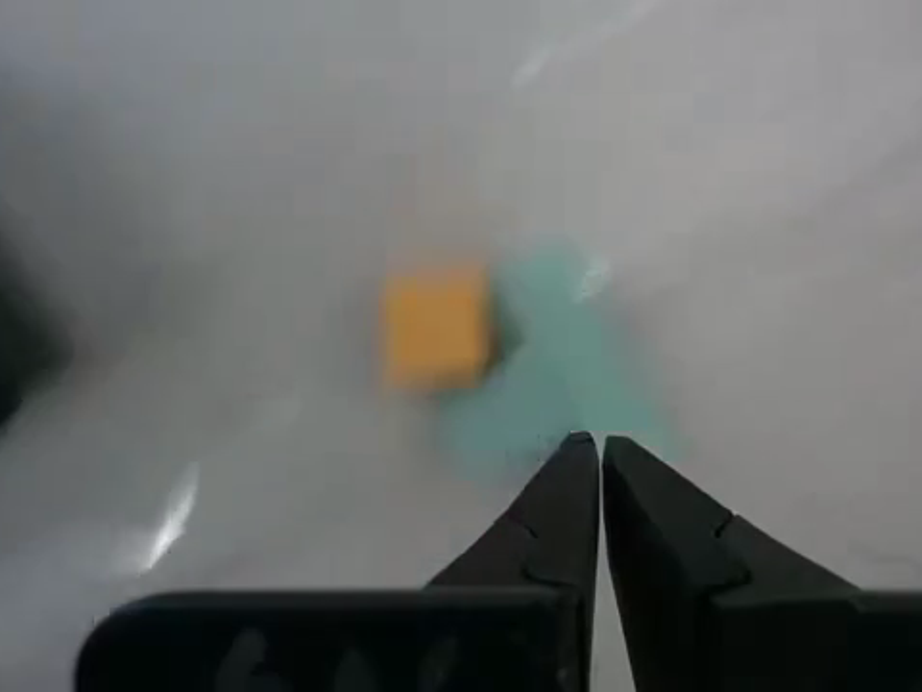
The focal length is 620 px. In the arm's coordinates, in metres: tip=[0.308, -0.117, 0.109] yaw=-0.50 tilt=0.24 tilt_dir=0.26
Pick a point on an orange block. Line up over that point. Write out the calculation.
Orange block: at (435, 300)
Going straight down, the gripper lands at: (521, 351)
Offset right in the picture ≈ -0.028 m
Offset up in the picture ≈ 0.019 m
Picture right, in the arm's axes = (cos(yaw), sin(yaw)) = (cos(-0.50), sin(-0.50)) = (0.878, -0.479)
Picture up, in the arm's axes = (-sin(yaw), cos(yaw)) = (0.479, 0.878)
Move = offset right × picture right + offset up × picture up = -0.028 × (0.878, -0.479) + 0.019 × (0.479, 0.878) = (-0.015, 0.030) m
Goal = tip + move = (0.308, -0.117) + (-0.015, 0.030) = (0.293, -0.087) m
Length of the move = √((-0.015)² + 0.030²) = 0.034 m
Lined up before the move (within 0.02 m)? 0.034 ≥ 0.02, so no
